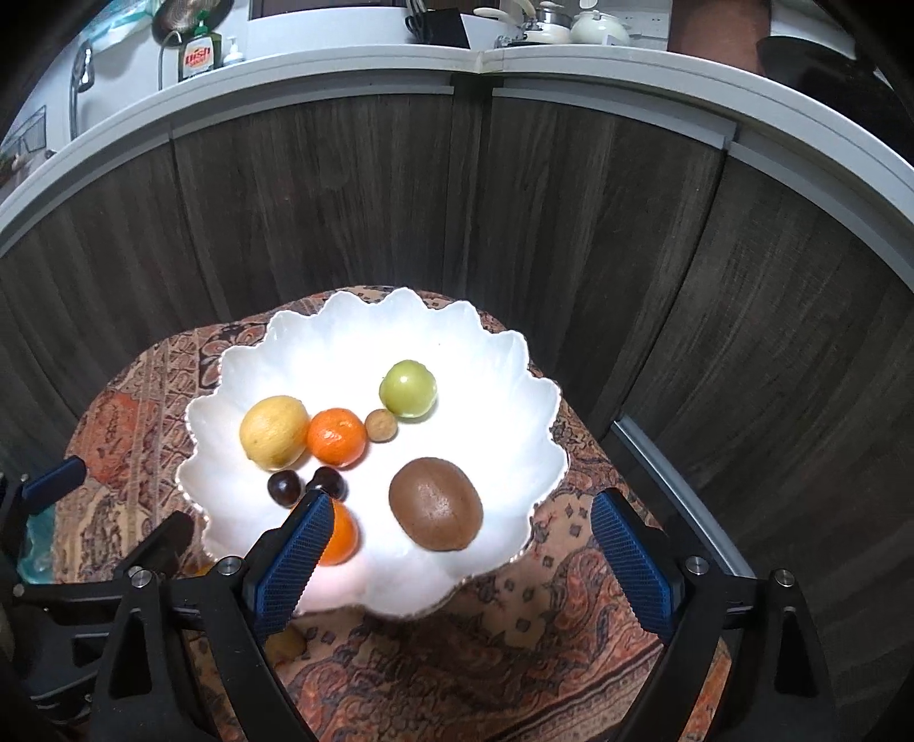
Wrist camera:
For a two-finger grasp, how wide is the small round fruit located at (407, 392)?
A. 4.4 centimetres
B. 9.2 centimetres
A

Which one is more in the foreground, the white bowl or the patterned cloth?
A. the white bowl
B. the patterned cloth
B

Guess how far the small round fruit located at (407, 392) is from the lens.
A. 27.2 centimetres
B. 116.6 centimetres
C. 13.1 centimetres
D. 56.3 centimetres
A

